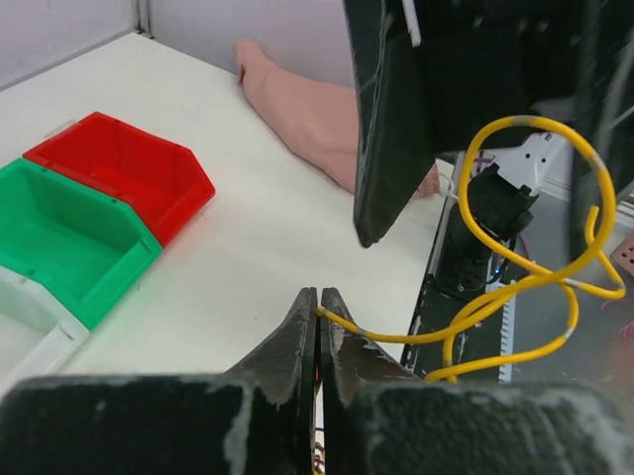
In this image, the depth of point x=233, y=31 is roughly 879 millimeters.
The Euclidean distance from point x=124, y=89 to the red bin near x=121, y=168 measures 227 millimeters.
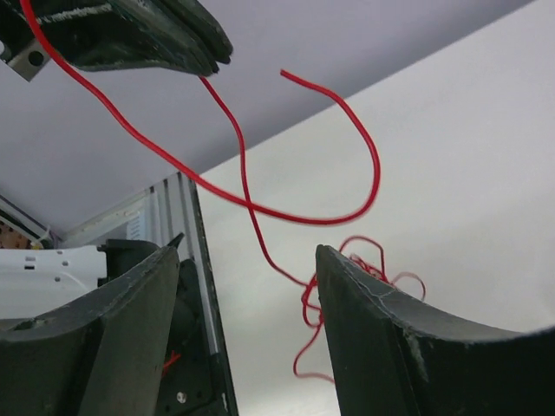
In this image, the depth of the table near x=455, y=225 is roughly 421 millimeters.
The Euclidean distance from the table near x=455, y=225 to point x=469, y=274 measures 59 millimeters.
